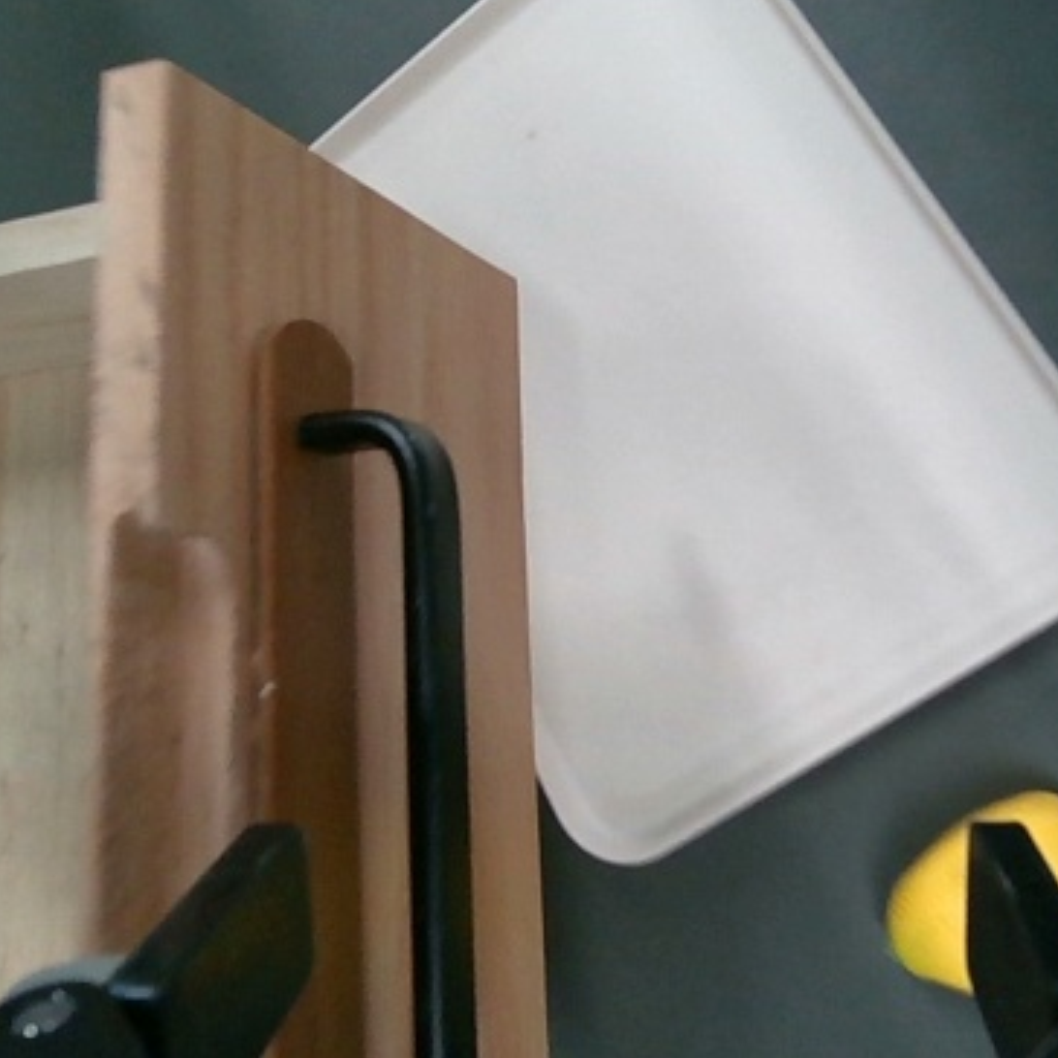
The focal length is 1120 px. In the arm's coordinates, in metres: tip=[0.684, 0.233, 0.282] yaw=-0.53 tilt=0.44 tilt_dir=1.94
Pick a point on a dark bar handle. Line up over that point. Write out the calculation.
Dark bar handle: pixel (431, 748)
Where the gripper would land: (945, 692)
Offset right in the image ≈ -0.033 m
Offset up in the image ≈ 0.012 m (measured in the arm's xy plane; from this camera angle, the point appears below the landing spot)
Image right, in the arm's axes = (cos(yaw), sin(yaw)) = (cos(-0.53), sin(-0.53)) = (0.863, -0.506)
Image up, in the arm's axes = (-sin(yaw), cos(yaw)) = (0.506, 0.863)
Move = offset right × image right + offset up × image up = -0.033 × (0.863, -0.506) + 0.012 × (0.506, 0.863) = (-0.022, 0.027) m
Target = tip + move = (0.684, 0.233) + (-0.022, 0.027) = (0.662, 0.260) m
Length of the move = √((-0.022)² + 0.027²) = 0.035 m
Lined up already (within 0.02 m)? 0.035 ≥ 0.02, so no
